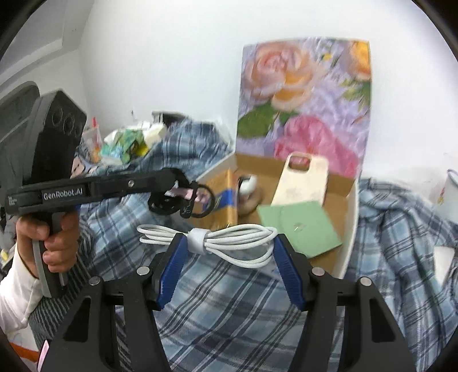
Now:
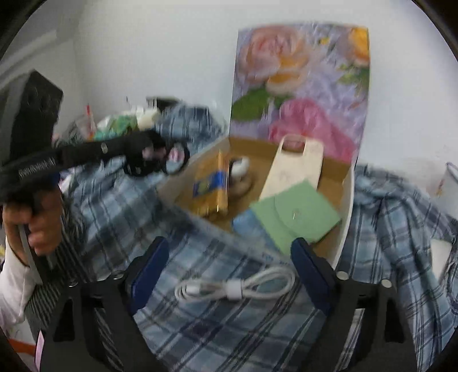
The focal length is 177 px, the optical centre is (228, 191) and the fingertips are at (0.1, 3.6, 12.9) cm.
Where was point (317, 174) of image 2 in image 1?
[322, 191]
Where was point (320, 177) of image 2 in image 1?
[326, 193]
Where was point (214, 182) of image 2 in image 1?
[224, 200]
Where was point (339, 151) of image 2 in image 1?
[343, 166]
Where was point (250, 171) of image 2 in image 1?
[258, 188]
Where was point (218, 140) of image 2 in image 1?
[225, 157]
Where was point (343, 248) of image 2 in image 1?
[349, 261]
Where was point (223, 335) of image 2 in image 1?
[234, 347]
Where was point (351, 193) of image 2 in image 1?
[355, 207]
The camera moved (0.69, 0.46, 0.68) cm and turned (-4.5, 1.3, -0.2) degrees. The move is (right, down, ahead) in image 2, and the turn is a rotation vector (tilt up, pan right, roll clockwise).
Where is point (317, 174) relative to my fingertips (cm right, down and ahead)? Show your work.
Match in image 1: (322, 191)
Lens distortion: too large to triangulate
Depth ~ 22.3 cm
Right of the camera ~ 12.4 cm
Down from the camera ~ -2.3 cm
Offset = (right, down, depth) - fingertips = (12.4, -2.3, 22.3) - (0.1, 3.6, 12.9) = (12.3, -5.9, 9.4) cm
Between the fingers? no
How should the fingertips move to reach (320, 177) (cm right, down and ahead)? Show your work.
Match in image 1: (326, 193)
Lens distortion: too large to triangulate
Depth ~ 26.4 cm
Right of the camera ~ 15.3 cm
Down from the camera ~ -2.2 cm
Offset = (right, down, depth) - fingertips = (15.3, -2.2, 26.4) - (0.1, 3.6, 12.9) = (15.2, -5.8, 13.5) cm
Between the fingers? no
